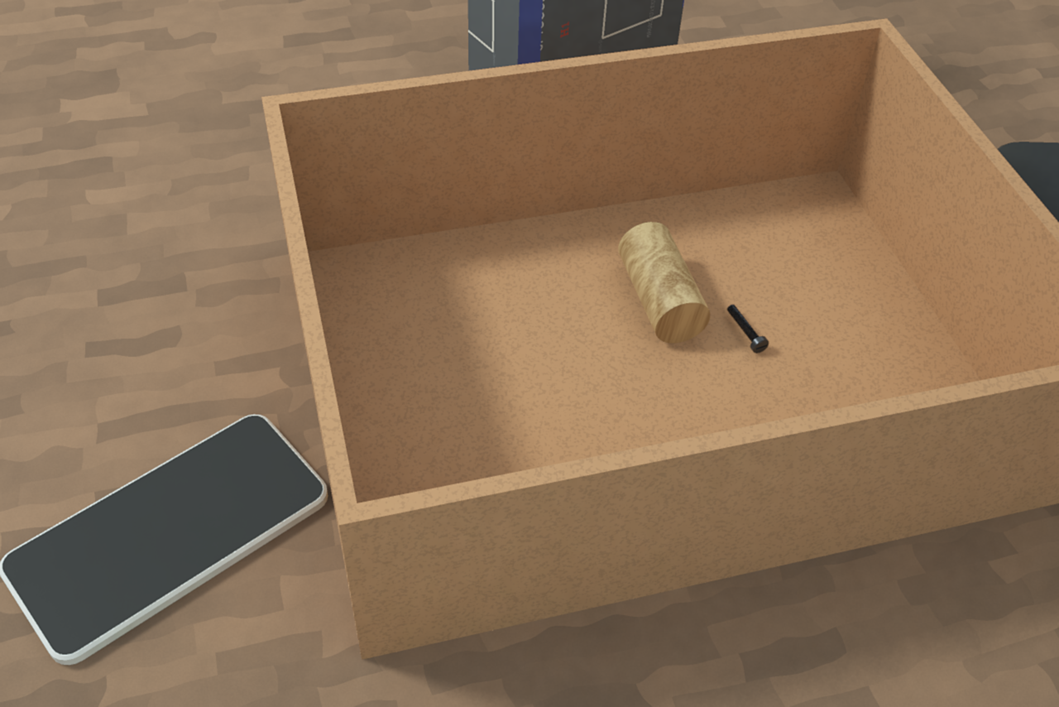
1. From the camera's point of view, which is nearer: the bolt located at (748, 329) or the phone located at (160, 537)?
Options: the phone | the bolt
the phone
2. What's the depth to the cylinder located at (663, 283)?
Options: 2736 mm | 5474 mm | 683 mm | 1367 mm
683 mm
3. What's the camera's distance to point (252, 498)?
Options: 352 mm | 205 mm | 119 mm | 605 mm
605 mm
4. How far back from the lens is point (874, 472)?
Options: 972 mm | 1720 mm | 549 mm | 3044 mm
549 mm
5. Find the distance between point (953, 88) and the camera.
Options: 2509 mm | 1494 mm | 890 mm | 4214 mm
890 mm
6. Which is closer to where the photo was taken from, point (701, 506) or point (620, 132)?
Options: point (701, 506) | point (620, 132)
point (701, 506)
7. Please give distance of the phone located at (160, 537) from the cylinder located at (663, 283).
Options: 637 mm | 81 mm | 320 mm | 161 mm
320 mm
